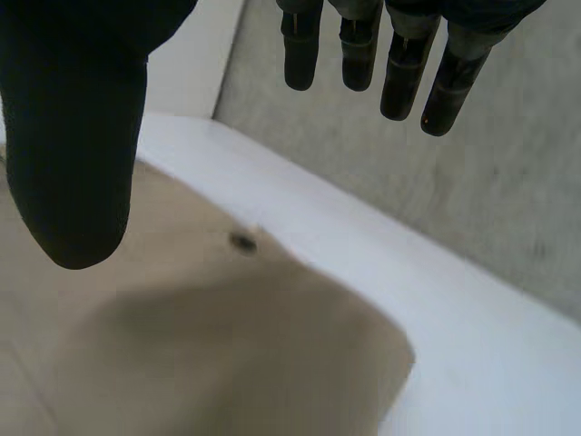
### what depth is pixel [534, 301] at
534 mm

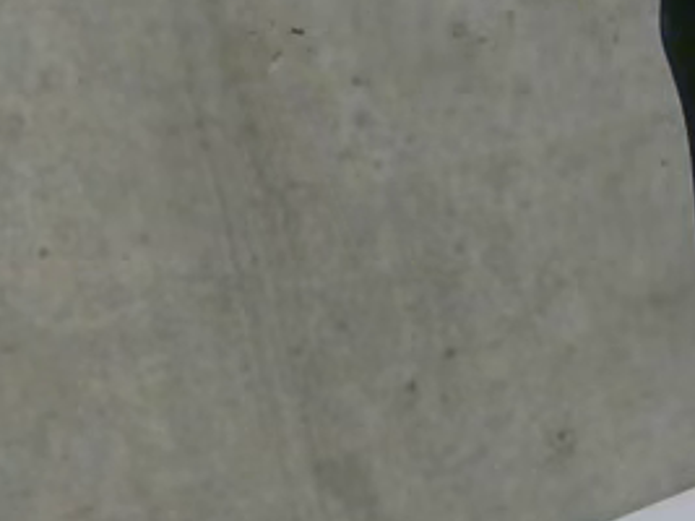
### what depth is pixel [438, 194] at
772 mm

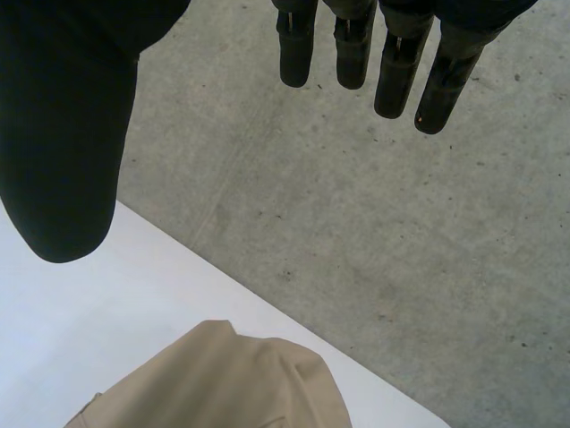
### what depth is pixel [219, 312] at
633 mm

